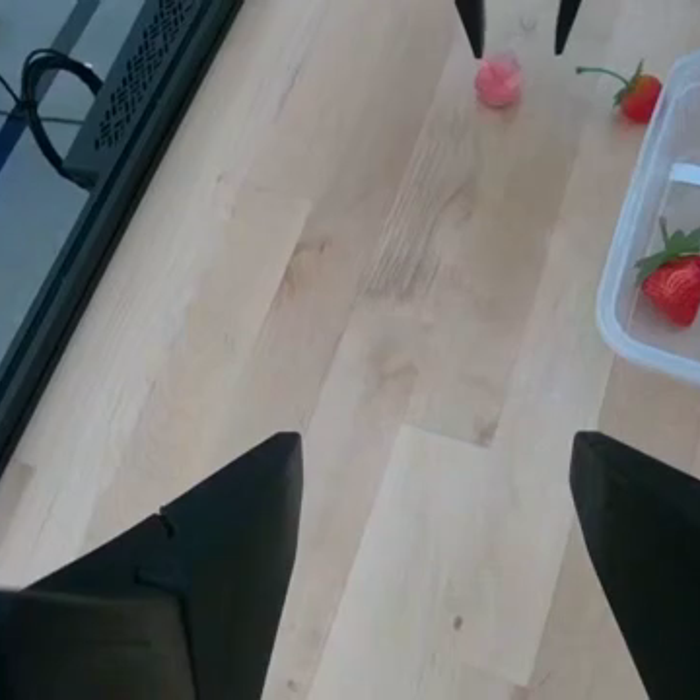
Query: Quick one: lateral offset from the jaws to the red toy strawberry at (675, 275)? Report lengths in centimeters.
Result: Right 13cm.
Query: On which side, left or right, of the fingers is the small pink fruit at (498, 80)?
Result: Right.
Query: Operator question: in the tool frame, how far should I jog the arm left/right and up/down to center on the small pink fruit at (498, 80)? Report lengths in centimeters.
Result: Right 6cm; up 8cm.
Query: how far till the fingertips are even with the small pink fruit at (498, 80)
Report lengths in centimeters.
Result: 30cm.
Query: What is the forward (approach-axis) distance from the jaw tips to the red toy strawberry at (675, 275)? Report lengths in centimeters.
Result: 20cm.
